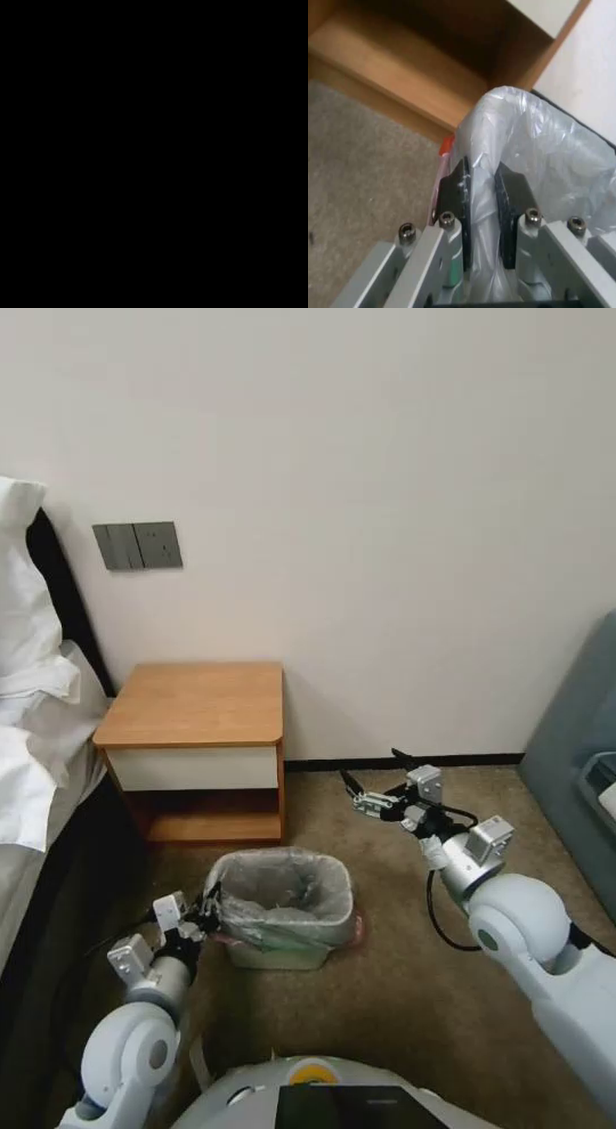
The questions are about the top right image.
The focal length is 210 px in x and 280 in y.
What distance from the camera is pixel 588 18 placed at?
406 mm

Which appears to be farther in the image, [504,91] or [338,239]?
[338,239]

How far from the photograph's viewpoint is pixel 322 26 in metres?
0.400

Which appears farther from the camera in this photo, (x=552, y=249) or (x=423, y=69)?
(x=423, y=69)

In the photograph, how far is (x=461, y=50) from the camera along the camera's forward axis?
590 millimetres

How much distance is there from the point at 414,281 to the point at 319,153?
1.222ft

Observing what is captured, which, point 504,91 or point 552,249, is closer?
point 552,249

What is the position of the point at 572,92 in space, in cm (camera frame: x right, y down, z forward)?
(27.3, -11.3, 51.2)

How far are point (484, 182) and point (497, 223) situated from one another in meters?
0.021

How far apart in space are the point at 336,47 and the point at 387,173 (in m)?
0.205

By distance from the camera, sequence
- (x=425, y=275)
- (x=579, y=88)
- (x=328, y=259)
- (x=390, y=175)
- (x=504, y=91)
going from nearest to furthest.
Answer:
1. (x=425, y=275)
2. (x=504, y=91)
3. (x=328, y=259)
4. (x=390, y=175)
5. (x=579, y=88)

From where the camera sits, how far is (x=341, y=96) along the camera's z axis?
1.391 feet

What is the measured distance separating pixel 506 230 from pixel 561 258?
0.033 m

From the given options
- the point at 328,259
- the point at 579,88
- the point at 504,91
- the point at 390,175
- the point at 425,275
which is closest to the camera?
the point at 425,275

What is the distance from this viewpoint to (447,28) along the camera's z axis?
60.9 cm

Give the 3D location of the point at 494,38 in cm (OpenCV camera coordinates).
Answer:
(9.6, -25.6, 61.9)

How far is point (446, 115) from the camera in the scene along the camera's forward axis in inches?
17.75

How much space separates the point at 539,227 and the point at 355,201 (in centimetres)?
33.7

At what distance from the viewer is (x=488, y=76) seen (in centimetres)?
58.5

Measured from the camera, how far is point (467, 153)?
15.0 cm

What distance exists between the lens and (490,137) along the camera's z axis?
0.492 feet

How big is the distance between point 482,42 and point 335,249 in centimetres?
54.6

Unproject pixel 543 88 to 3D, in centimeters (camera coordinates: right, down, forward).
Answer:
(20.7, -12.4, 53.0)
